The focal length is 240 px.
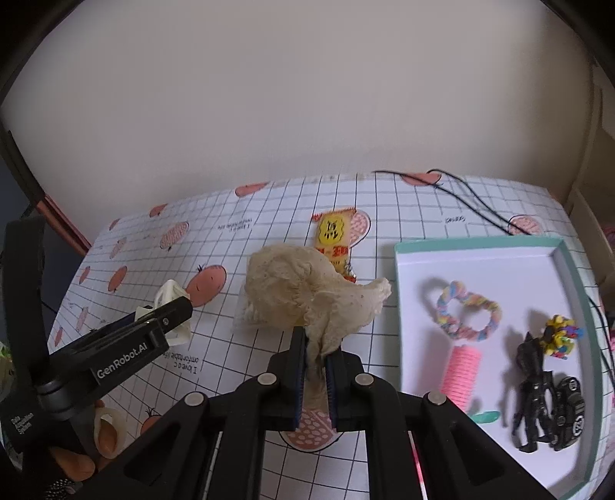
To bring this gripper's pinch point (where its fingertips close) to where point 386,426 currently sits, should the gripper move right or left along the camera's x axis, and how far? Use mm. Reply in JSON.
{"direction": "right", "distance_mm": 20}

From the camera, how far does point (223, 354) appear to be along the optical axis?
232 millimetres

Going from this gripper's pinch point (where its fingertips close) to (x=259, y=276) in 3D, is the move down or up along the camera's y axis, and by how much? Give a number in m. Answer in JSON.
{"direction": "up", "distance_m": 0.032}

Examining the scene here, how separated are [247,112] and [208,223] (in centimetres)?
21.0

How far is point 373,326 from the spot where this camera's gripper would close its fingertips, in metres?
0.101

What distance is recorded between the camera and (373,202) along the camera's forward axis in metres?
0.307

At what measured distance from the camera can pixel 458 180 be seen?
28.9 cm

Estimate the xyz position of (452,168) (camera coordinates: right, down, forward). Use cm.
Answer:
(24.8, -17.7, 33.3)

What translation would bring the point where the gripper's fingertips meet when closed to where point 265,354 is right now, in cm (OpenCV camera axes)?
(-4.6, 4.7, 9.2)

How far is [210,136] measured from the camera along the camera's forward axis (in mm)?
381

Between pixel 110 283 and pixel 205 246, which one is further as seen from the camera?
pixel 110 283

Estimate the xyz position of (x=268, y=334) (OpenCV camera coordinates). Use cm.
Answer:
(-4.4, 6.6, 23.5)

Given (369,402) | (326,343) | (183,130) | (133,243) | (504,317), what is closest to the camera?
(369,402)

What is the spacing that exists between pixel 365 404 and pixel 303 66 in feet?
1.290

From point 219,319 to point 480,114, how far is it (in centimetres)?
47.7

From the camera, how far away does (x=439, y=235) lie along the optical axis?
0.813 ft

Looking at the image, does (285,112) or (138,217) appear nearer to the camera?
(285,112)

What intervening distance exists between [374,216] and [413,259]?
8.7 cm

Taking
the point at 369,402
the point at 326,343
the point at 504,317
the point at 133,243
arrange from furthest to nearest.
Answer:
the point at 133,243 > the point at 504,317 > the point at 326,343 > the point at 369,402

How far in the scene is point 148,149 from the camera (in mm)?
415

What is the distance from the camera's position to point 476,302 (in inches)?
7.05

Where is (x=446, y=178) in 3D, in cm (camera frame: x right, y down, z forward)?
(20.7, -13.9, 29.8)

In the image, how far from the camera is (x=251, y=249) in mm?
313

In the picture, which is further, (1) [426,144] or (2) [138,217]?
(2) [138,217]

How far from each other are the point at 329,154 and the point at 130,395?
500mm

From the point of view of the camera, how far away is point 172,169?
0.459 metres

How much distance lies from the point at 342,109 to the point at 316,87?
55 mm
